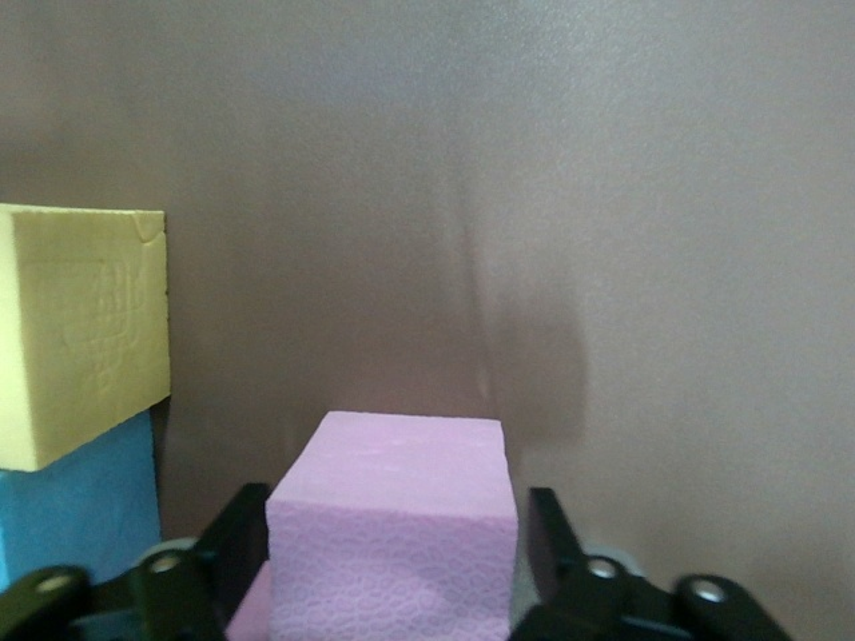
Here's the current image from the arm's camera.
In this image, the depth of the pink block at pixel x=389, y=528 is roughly 11.9 cm.
